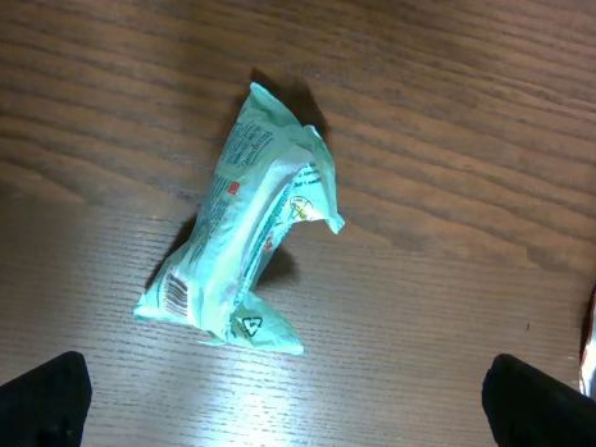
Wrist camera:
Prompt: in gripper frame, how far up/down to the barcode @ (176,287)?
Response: Down: 3.0 cm.

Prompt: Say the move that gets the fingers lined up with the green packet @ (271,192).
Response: Left: 0.5 cm, then up: 1.2 cm.

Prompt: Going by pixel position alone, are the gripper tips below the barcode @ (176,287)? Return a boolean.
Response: True.

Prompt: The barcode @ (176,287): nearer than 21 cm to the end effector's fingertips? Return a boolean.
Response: True

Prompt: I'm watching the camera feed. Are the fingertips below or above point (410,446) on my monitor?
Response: Above.

